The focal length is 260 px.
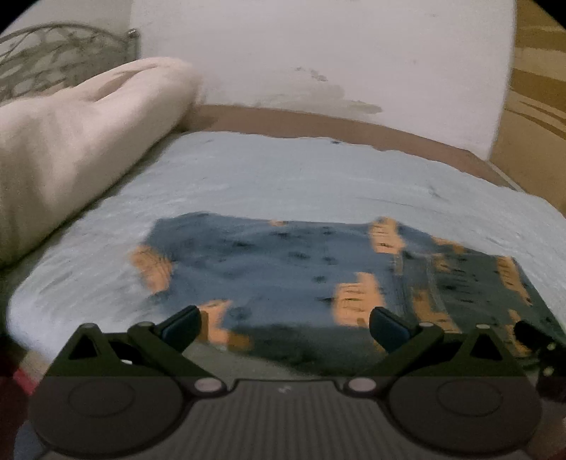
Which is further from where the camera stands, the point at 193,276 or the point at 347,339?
the point at 193,276

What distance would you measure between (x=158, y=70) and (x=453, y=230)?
0.824m

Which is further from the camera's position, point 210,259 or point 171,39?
point 171,39

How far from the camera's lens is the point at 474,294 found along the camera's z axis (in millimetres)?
219

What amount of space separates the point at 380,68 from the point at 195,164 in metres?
1.175

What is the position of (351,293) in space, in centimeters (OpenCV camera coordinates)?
(5.4, 4.0, 21.3)

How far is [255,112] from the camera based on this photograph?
114.0cm

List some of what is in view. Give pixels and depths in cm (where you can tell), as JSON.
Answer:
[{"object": "pants", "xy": [301, 272], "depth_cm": 22.6}, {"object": "headboard", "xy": [53, 57]}, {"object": "wall", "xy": [318, 53], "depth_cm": 108.2}, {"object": "rolled bedding", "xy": [78, 142], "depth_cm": 26.2}, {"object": "bed cover", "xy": [283, 177], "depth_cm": 43.3}]

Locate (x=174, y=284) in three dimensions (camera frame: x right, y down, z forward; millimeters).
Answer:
(-87, 31, 190)

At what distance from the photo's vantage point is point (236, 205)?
13.55 inches

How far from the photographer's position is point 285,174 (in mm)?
443

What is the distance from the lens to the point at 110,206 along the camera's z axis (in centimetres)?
32.3

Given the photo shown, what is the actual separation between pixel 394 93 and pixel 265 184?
3.849 ft

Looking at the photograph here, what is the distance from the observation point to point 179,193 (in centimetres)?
36.6

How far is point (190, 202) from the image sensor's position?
0.343 metres

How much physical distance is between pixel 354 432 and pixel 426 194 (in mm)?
473

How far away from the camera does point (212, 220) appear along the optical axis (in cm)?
25.1

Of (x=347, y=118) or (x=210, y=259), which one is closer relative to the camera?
(x=210, y=259)
